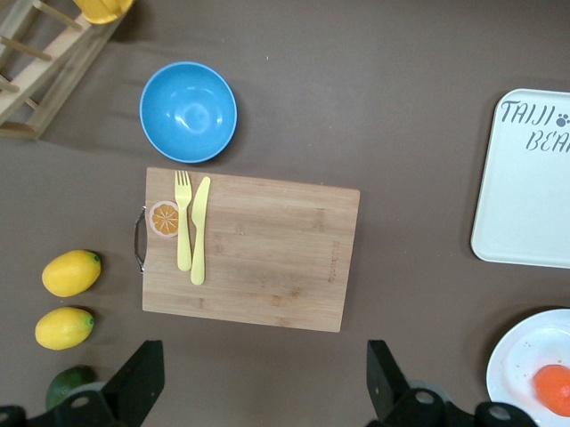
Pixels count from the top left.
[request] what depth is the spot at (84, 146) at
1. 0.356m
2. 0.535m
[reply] 2
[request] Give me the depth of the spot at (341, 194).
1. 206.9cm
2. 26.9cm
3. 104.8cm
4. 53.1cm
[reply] 4
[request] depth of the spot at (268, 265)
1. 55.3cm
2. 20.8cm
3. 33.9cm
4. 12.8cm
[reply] 1
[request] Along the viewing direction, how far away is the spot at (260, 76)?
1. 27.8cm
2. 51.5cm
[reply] 2
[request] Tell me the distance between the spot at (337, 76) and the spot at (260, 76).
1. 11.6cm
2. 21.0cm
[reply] 1
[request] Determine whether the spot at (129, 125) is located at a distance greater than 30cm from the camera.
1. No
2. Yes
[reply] 2
